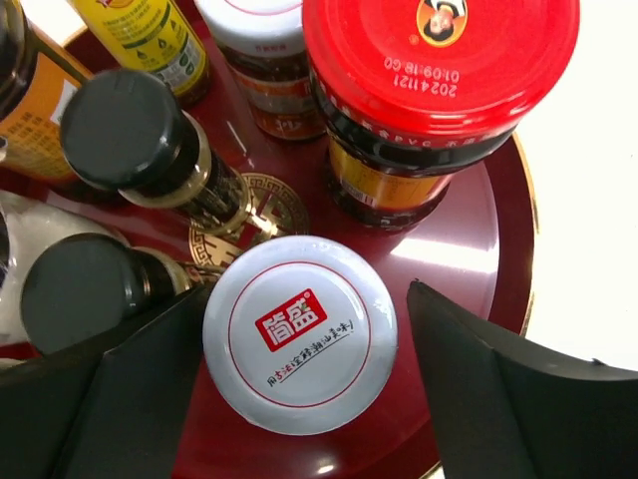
(1) When you look at this picture and think about how far things are from the camera, which would you say is nearer, the yellow-labelled bottle or the red-capped jar located at (440, 60)? Reply in plain English.
Solution: The closer one is the red-capped jar.
(2) Out of the round red tray and the white-lidded jar located at (299, 333), which one is the farther away? Reply in plain English.
Solution: Farther: the round red tray
(3) What gripper opening do I need for the white-lidded jar located at (299, 333)? Reply in plain English.
Solution: Approximately 5.9 cm.
(4) Determine the distance from the round red tray located at (483, 230) to the white-lidded jar located at (299, 333). Reply in plain English.
Solution: Roughly 14.2 cm.
(5) Determine the distance from the yellow-labelled bottle located at (150, 35) to the red-capped jar located at (440, 60). Reply in plain English.
Solution: Somewhere around 14.8 cm.
